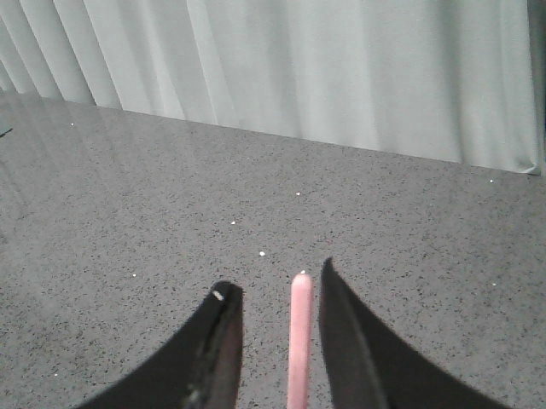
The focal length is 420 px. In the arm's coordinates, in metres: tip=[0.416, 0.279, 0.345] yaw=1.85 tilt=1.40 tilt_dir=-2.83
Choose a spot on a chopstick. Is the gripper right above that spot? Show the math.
Chopstick: at (300, 333)
Where the gripper would land: (303, 401)
Gap right in the image ≈ 0.002 m
Gap up in the image ≈ 0.012 m
Image right, in the arm's axes = (cos(yaw), sin(yaw)) = (cos(1.85), sin(1.85)) = (-0.276, 0.961)
Image up, in the arm's axes = (-sin(yaw), cos(yaw)) = (-0.961, -0.276)
Move = gap right · image right + gap up · image up = 0.002 · (-0.276, 0.961) + 0.012 · (-0.961, -0.276) = (-0.012, -0.001) m
Goal = tip + move = (0.416, 0.279) + (-0.012, -0.001) = (0.404, 0.278) m
Distance to move = √((-0.012)² + (-0.001)²) = 0.012 m
Lined up (within 0.02 m)? 0.012 < 0.02, so yes
